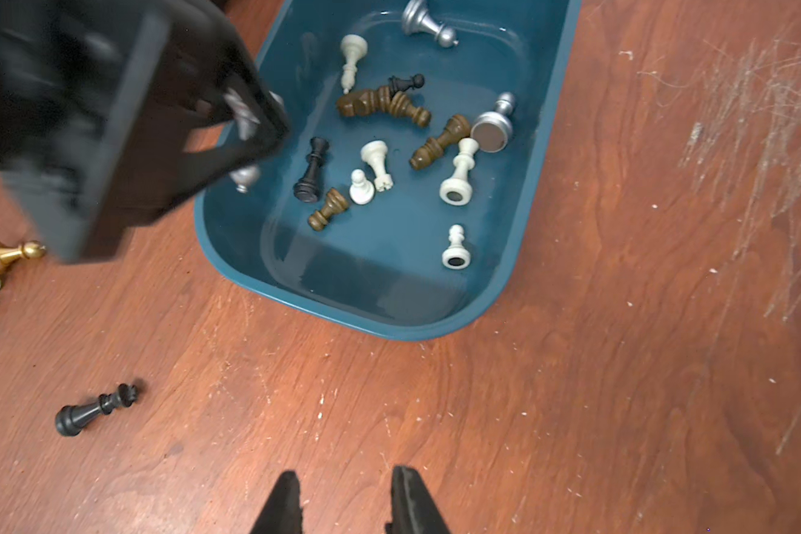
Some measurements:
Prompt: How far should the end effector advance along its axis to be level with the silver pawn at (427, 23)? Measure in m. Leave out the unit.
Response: 0.268

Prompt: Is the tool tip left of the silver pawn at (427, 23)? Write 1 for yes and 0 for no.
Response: 1

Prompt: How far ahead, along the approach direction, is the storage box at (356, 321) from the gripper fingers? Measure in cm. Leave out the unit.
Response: 8.8

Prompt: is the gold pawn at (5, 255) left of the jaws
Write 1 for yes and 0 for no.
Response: 1

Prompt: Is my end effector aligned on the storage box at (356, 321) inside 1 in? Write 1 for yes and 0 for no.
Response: 1

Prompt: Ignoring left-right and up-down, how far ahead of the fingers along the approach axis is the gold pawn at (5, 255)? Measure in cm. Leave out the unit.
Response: 20.1

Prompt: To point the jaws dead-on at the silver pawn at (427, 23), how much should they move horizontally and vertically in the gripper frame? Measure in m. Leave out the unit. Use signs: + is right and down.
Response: 0.049, -0.102

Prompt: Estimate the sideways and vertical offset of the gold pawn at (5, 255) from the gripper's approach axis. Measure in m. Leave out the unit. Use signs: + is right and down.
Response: -0.254, 0.037

